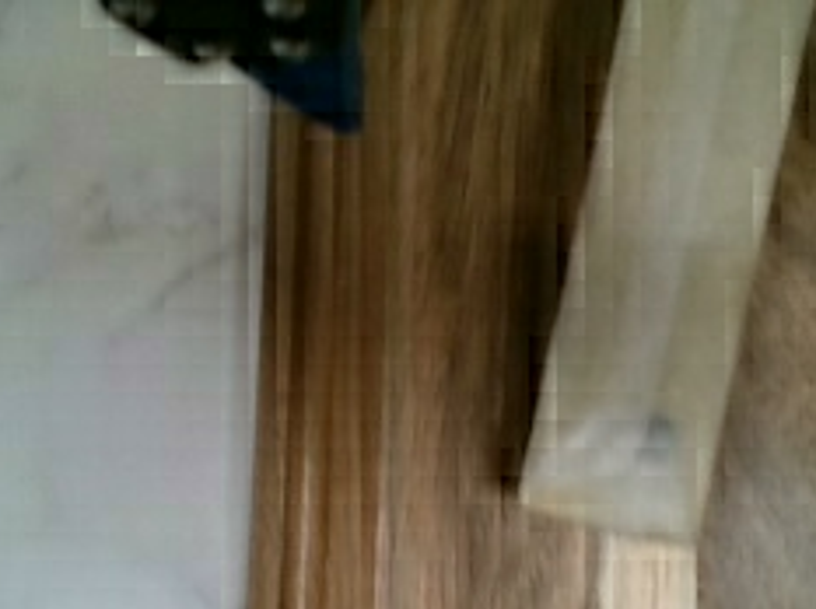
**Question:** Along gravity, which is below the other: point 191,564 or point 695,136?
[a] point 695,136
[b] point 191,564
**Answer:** b

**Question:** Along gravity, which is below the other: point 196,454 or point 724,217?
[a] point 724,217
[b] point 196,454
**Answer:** b

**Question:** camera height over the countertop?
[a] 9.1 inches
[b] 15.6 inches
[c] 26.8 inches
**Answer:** a

